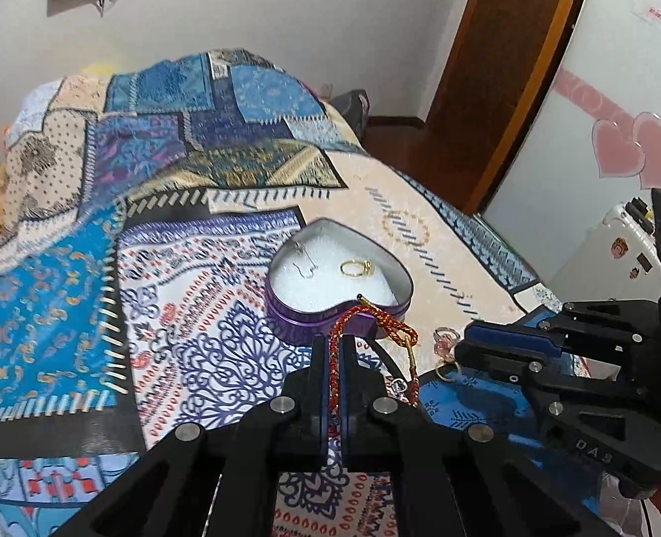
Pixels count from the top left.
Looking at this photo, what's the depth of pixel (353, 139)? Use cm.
66.5 cm
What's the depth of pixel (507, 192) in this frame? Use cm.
108.7 cm
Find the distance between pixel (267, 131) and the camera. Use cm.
56.0 cm
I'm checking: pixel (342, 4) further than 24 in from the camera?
Yes
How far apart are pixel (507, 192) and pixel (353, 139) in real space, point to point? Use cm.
79.7 cm
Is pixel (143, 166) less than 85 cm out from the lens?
Yes
